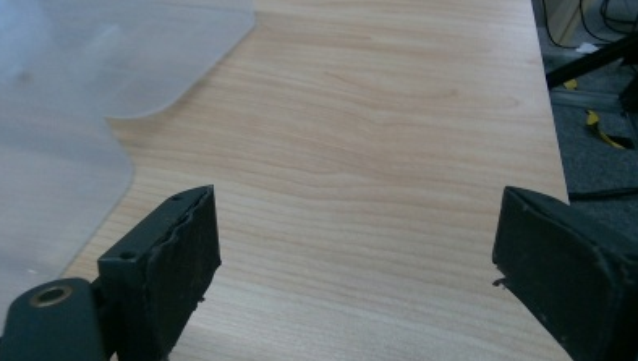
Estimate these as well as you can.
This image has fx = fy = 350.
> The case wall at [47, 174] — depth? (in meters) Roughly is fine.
0.17 meters
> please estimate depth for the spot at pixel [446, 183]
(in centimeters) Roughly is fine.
20 centimeters
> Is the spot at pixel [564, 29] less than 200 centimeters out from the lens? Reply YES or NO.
YES
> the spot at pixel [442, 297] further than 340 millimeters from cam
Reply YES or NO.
NO
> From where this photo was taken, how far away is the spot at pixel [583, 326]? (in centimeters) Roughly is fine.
7 centimeters
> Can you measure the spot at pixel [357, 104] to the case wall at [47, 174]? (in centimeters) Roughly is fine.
18 centimeters
